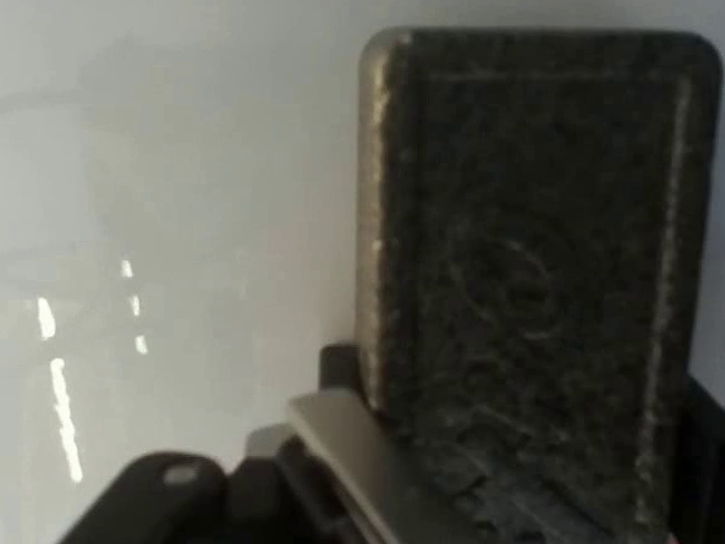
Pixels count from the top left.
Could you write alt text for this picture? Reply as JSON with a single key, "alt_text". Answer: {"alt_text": "Blurry close-up of a dark, rounded rectangular block held by a gripper against a glossy pale surface."}
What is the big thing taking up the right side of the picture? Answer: A dark rectangular block, probably a whiteboard eraser
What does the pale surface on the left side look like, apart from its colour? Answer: It looks smooth and glossy, with a few bright streaks of reflected light.
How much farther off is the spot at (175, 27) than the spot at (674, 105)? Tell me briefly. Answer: Estimated 2.1 centimetres.
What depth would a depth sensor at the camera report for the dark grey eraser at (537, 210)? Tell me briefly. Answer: The camera is 13.0 centimetres from the dark grey eraser at (537, 210).
